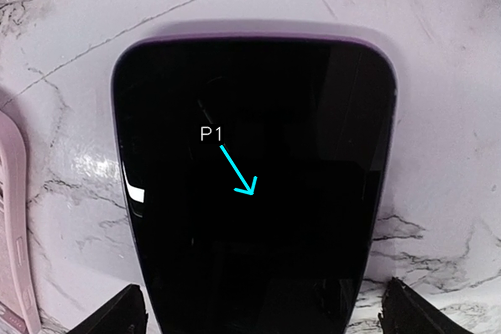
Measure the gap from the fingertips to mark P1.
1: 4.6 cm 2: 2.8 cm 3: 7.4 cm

1

